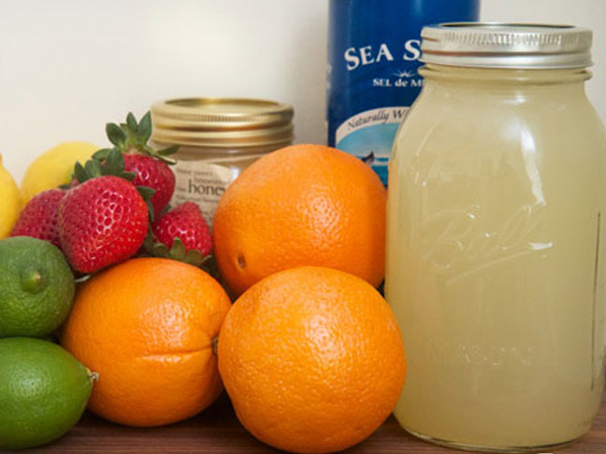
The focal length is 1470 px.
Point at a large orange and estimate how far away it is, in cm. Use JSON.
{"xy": [301, 216], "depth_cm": 72.1}
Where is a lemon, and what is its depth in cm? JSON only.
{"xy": [54, 167], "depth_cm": 83.9}
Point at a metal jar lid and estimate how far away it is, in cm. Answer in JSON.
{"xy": [507, 45], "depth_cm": 65.4}
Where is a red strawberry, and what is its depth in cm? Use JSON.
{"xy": [143, 158], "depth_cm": 75.1}
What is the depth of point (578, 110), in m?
0.675
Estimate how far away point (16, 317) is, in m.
0.687
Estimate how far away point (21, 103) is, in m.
0.891
